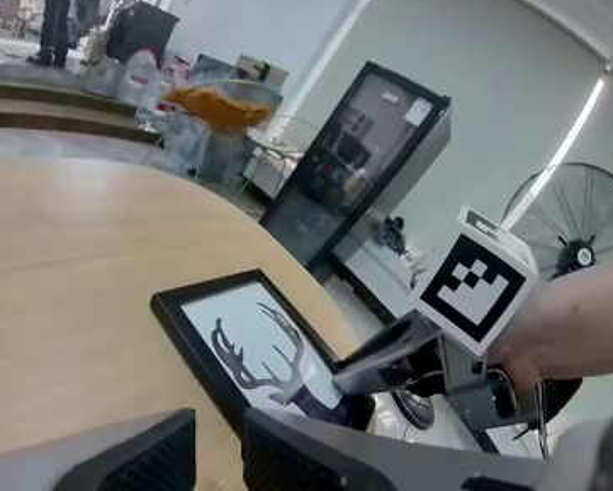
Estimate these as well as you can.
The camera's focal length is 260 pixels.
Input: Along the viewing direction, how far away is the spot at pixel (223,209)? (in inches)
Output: 16.2 inches
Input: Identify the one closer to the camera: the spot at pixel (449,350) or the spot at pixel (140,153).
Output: the spot at pixel (449,350)
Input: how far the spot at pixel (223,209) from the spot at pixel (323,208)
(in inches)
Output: 31.2 inches
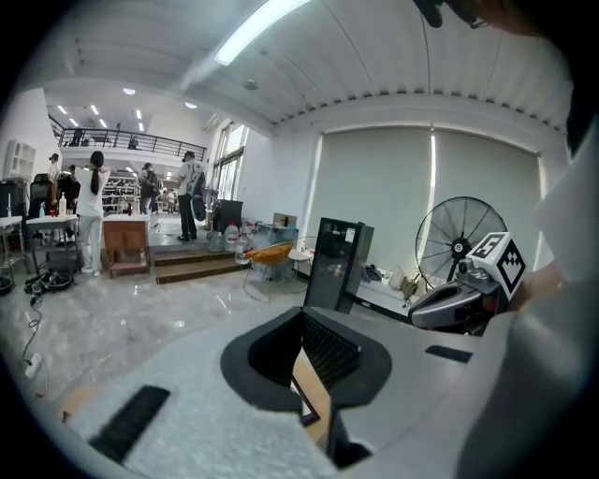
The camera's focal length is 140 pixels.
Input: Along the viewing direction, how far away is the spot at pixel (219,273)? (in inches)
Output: 76.8 inches
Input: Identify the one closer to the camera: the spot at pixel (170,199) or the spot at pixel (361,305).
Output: the spot at pixel (361,305)
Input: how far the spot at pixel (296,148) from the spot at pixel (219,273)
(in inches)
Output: 100.0 inches
